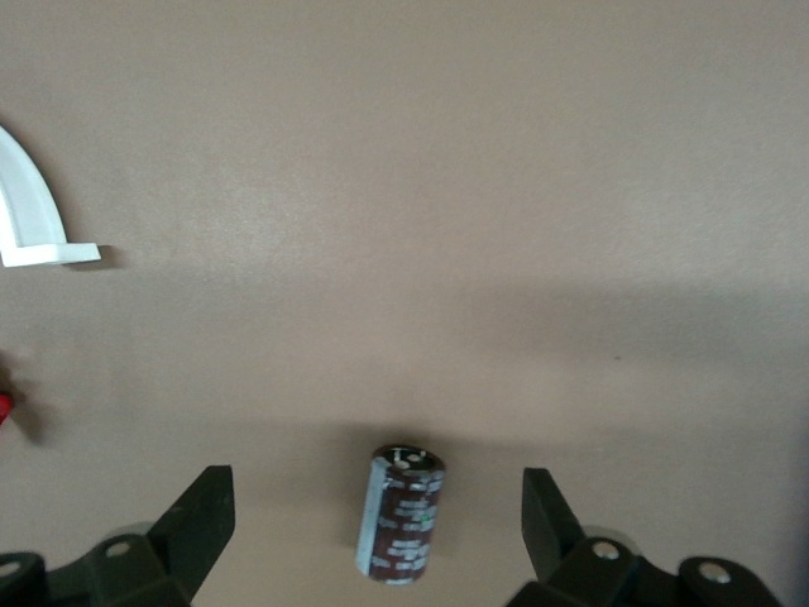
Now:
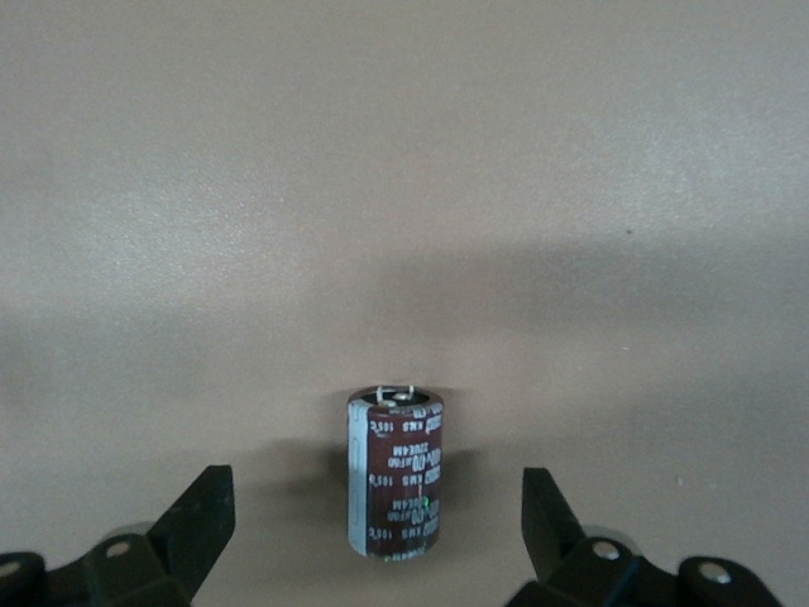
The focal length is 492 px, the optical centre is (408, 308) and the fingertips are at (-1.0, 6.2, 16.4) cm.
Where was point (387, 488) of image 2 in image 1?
[391, 529]
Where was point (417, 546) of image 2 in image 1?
[407, 576]
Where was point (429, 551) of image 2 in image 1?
[416, 579]
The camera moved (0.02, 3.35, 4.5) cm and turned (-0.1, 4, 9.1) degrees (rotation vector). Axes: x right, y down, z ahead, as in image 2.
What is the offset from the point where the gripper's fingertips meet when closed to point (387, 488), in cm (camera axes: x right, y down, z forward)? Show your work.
Match in image 1: (391, 529)
Lens distortion: small
Corrected for the turn = (391, 529) rotated by (0.1, -4, -9.1) degrees = (392, 531)
Disparity in y = 531 - 488 = 43 px
Pixels from centre = 531 - 308 = 223 px
Depth = (focal length × move down - pixels from centre × move ahead) / disparity = (492 × 3.35 - 223 × 4.5) / 43 = (1648.2 - 1003.5) / 43 = 644.7 / 43 = 15.0 cm
Right of the camera = (x - centre x) × depth / focal length = (387 - 408) × 15.0 / 492 = -0.6 cm
Down from the camera = (y - centre y) × depth / focal length = (488 - 308) × 15.0 / 492 = 5.5 cm
From the fingertips = (right, down, depth) - fingertips = (-0.6, 5.5, 15.0) - (-1.0, 6.2, 16.4) = (0.4, -0.7, -1.4) cm
If I closed now, would that point be between the fingertips? yes
